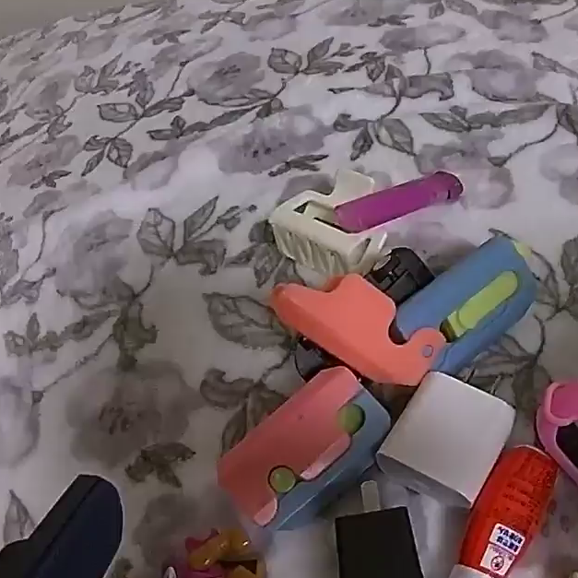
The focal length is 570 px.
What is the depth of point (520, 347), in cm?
25.5
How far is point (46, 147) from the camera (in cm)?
41.7
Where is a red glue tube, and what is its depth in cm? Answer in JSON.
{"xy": [506, 529], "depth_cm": 19.4}
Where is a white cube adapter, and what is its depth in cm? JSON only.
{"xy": [446, 439], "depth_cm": 21.0}
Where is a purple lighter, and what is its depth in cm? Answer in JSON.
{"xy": [400, 199], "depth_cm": 28.4}
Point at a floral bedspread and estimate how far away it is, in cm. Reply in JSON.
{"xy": [87, 165], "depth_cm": 38.9}
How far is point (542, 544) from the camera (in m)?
0.206
